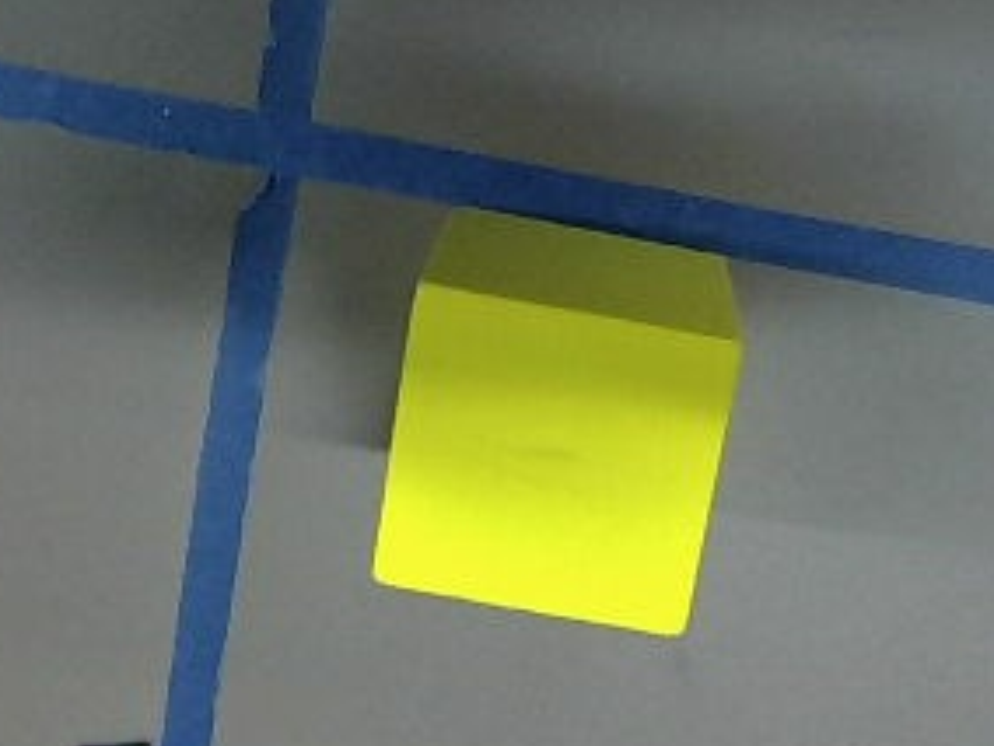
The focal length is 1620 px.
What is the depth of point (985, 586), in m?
0.293
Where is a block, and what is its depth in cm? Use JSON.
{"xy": [558, 439], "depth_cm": 23.8}
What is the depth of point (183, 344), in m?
0.292
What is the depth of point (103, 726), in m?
0.308
